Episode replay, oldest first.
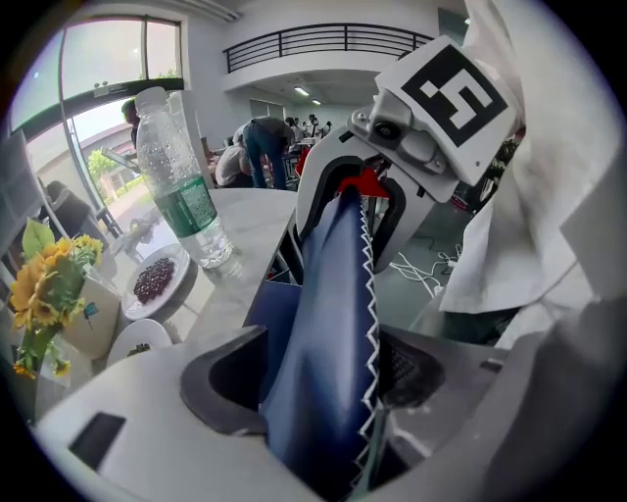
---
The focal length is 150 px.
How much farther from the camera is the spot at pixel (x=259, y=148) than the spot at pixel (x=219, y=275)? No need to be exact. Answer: Around 1290mm
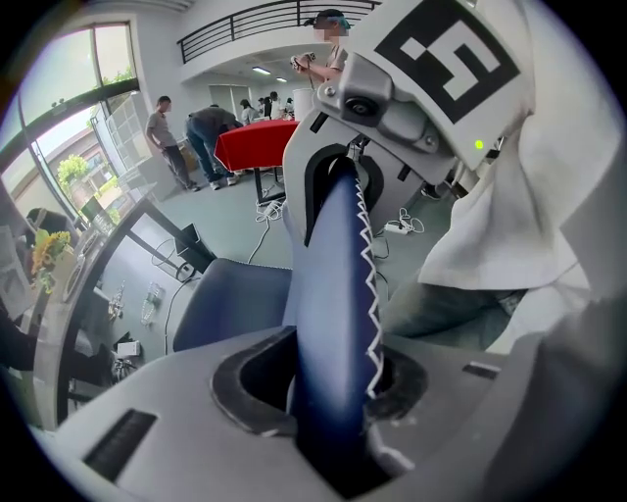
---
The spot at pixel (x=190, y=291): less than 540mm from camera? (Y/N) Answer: N
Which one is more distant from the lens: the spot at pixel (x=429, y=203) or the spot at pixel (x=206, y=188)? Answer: The spot at pixel (x=206, y=188)
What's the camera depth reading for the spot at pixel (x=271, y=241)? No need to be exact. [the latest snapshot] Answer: Around 1203mm
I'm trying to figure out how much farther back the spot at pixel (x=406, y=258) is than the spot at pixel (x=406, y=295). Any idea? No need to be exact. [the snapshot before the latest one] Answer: Around 248mm
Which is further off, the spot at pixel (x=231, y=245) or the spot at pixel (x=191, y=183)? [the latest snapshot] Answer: The spot at pixel (x=191, y=183)
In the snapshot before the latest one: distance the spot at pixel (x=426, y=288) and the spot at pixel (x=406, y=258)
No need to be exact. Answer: Around 330mm
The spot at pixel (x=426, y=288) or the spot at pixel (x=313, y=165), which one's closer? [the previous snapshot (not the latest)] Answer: The spot at pixel (x=313, y=165)
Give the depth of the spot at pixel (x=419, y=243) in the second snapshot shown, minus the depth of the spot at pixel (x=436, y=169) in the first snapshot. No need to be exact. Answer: 1091mm
